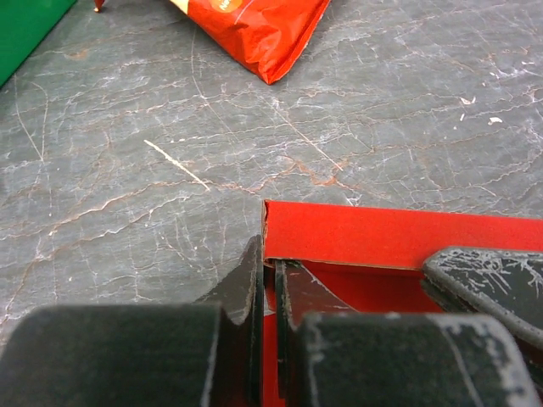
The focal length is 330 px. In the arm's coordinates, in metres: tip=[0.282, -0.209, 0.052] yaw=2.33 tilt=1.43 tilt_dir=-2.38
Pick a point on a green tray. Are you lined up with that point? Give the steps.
Green tray: pixel (27, 20)
Where the gripper would land if it went straight down: (271, 247)
Gap right in the picture ≈ -0.214 m
Gap up in the picture ≈ 0.229 m
Picture right, in the arm's axes = (cos(yaw), sin(yaw)) = (cos(2.33), sin(2.33)) = (-0.688, 0.725)
Picture up, in the arm's axes = (-sin(yaw), cos(yaw)) = (-0.725, -0.688)
Move = gap right × picture right + gap up × picture up = -0.214 × (-0.688, 0.725) + 0.229 × (-0.725, -0.688) = (-0.019, -0.313) m
Goal = tip + move = (0.282, -0.209) + (-0.019, -0.313) = (0.263, -0.522) m
Distance to move = √((-0.019)² + (-0.313)²) = 0.314 m
Lined up (within 0.02 m)? 0.314 ≥ 0.02, so no
